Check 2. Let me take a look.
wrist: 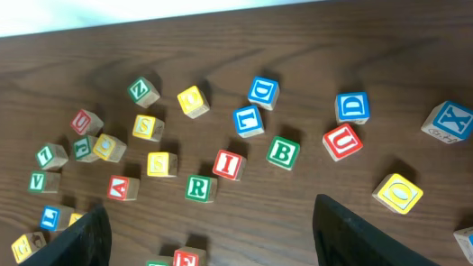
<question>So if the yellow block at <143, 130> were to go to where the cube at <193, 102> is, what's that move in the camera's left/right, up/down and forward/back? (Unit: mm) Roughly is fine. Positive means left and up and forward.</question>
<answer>(-68, 37, -15)</answer>
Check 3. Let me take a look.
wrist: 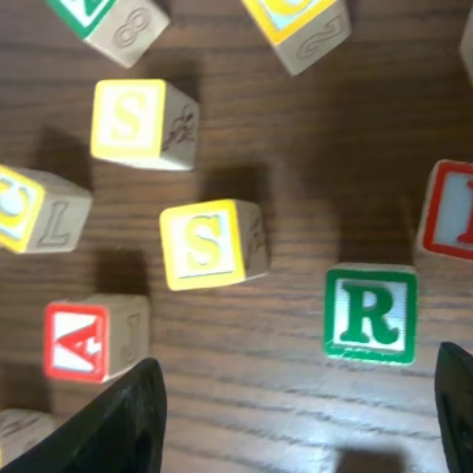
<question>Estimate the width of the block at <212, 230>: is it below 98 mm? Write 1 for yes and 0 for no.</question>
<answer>1</answer>
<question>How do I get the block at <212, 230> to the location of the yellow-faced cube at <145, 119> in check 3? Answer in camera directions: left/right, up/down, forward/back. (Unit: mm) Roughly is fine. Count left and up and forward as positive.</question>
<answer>(27, 41, 7)</answer>
